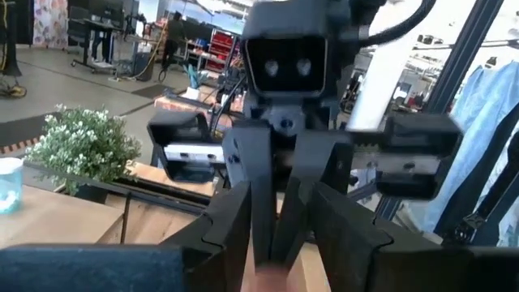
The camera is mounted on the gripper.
Query: Should you shift left or right to be lined up with the white cap at (x=15, y=165)? Return JSON.
Result: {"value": "left"}
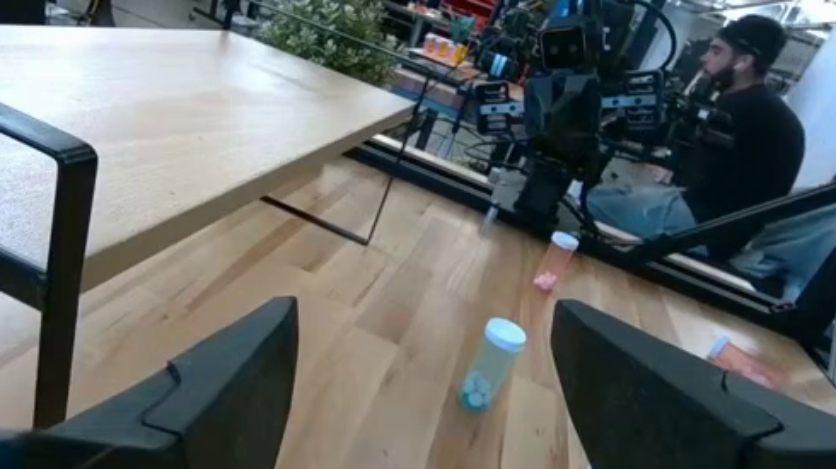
Query: Should you shift left or right to be lined up with the white cap at (x=505, y=335)? Return JSON.
Result: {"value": "right"}
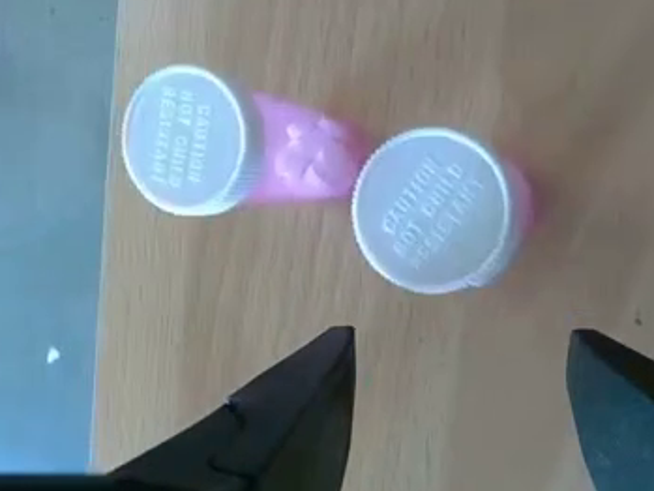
Query: Should you shift left or right to be lined up with the white cap at (x=192, y=122)? Return JSON.
Result: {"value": "left"}
